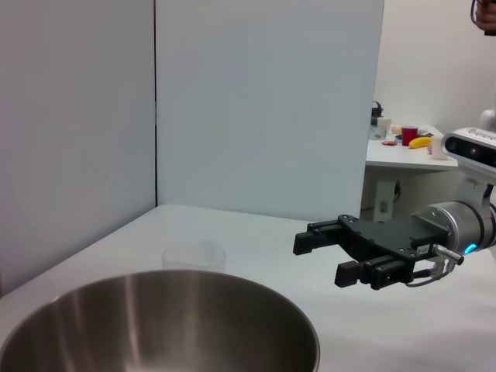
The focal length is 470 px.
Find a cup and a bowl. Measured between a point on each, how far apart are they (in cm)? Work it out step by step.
Cup: at (193, 256), depth ≈ 52.3 cm
Bowl: at (154, 326), depth ≈ 43.6 cm
Gap in the image plane ≈ 5.8 cm
Depth gap = 52.3 − 43.6 = 8.7 cm
Distance = √(gap in the image plane² + depth gap²) = √(5.8² + 8.7²) = 10.5 cm
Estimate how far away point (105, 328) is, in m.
0.413
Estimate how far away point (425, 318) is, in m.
0.557
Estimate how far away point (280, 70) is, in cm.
82.4
